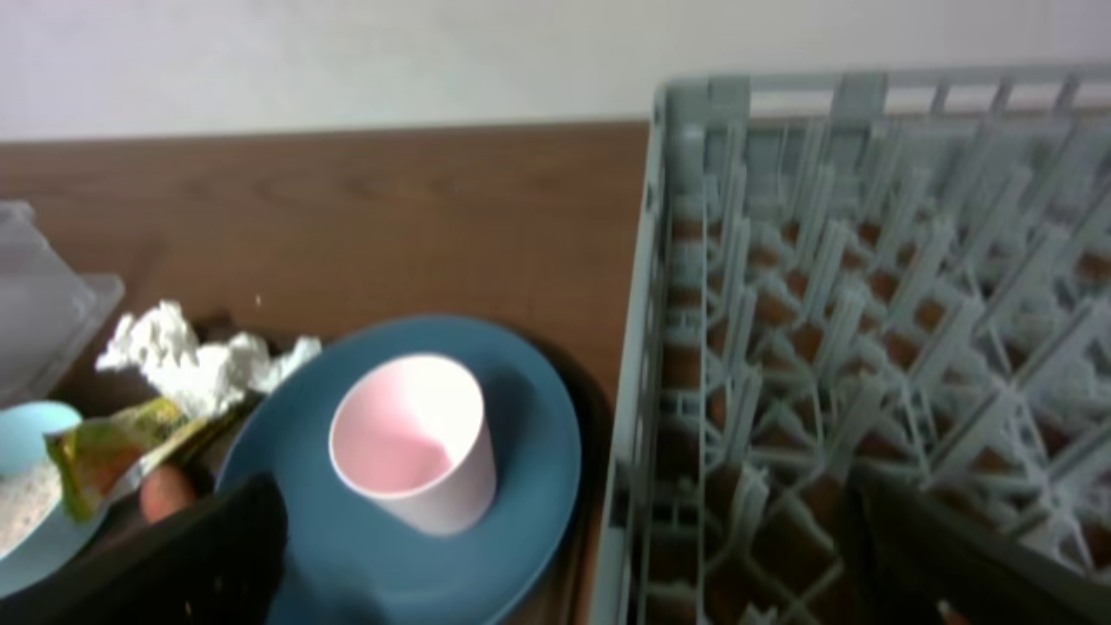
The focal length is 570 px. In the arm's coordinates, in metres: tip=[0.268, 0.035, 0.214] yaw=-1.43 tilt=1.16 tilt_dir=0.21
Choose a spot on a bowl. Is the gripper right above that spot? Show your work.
Bowl: pixel (32, 419)
Where the gripper would land: below the image
Error right in the image ≈ -0.370 m
Error up in the image ≈ 0.150 m
Image right, in the arm's axes = (cos(yaw), sin(yaw)) = (cos(-1.43), sin(-1.43)) = (0.140, -0.990)
Image up, in the arm's axes = (-sin(yaw), cos(yaw)) = (0.990, 0.140)
Move = error right × image right + error up × image up = -0.370 × (0.140, -0.990) + 0.150 × (0.990, 0.140) = (0.097, 0.387) m
New position = tip + move = (0.268, 0.035) + (0.097, 0.387) = (0.365, 0.422) m
Distance to move = √(0.097² + 0.387²) = 0.399 m
Lined up (within 0.02 m)? 0.399 ≥ 0.02, so no
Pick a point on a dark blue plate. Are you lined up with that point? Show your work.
Dark blue plate: pixel (372, 573)
Where the gripper would land: below the image
Error right in the image ≈ -0.134 m
Error up in the image ≈ 0.059 m
Image right, in the arm's axes = (cos(yaw), sin(yaw)) = (cos(-1.43), sin(-1.43)) = (0.140, -0.990)
Image up, in the arm's axes = (-sin(yaw), cos(yaw)) = (0.990, 0.140)
Move = error right × image right + error up × image up = -0.134 × (0.140, -0.990) + 0.059 × (0.990, 0.140) = (0.040, 0.141) m
New position = tip + move = (0.268, 0.035) + (0.040, 0.141) = (0.308, 0.176) m
Distance to move = √(0.040² + 0.141²) = 0.147 m
Lined up (within 0.02 m)? 0.147 ≥ 0.02, so no
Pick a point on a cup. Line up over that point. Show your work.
Cup: pixel (410, 452)
Where the gripper would land: below the image
Error right in the image ≈ -0.109 m
Error up in the image ≈ 0.114 m
Image right, in the arm's axes = (cos(yaw), sin(yaw)) = (cos(-1.43), sin(-1.43)) = (0.140, -0.990)
Image up, in the arm's axes = (-sin(yaw), cos(yaw)) = (0.990, 0.140)
Move = error right × image right + error up × image up = -0.109 × (0.140, -0.990) + 0.114 × (0.990, 0.140) = (0.098, 0.124) m
New position = tip + move = (0.268, 0.035) + (0.098, 0.124) = (0.366, 0.159) m
Distance to move = √(0.098² + 0.124²) = 0.158 m
Lined up before moving (within 0.02 m)? 0.158 ≥ 0.02, so no
